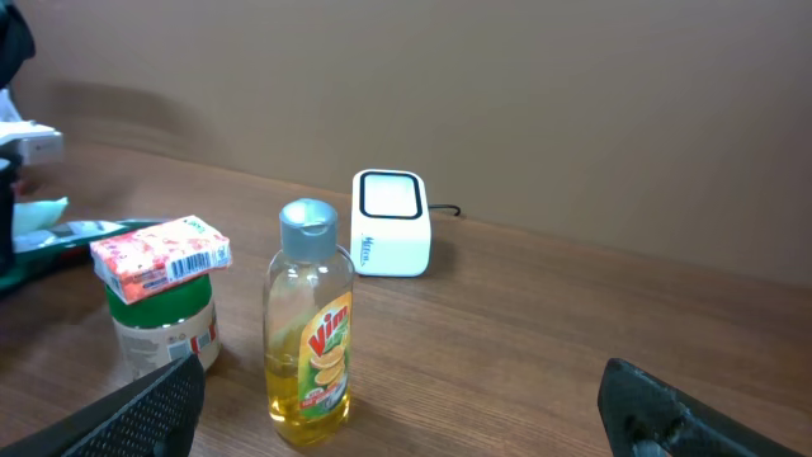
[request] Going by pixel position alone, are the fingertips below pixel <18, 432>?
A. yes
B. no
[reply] B. no
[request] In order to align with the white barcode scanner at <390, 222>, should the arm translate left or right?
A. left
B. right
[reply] A. left
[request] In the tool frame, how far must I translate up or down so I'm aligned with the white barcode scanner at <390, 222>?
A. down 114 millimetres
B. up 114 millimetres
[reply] A. down 114 millimetres
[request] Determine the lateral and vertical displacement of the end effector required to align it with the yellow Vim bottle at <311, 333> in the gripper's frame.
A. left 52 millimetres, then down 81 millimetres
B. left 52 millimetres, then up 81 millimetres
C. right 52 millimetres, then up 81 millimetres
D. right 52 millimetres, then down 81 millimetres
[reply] A. left 52 millimetres, then down 81 millimetres
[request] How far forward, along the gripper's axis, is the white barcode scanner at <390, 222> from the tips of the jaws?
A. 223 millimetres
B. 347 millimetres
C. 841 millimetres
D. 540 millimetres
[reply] B. 347 millimetres
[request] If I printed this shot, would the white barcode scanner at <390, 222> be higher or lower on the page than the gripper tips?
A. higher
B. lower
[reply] A. higher
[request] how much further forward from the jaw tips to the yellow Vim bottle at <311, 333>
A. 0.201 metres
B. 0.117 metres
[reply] B. 0.117 metres
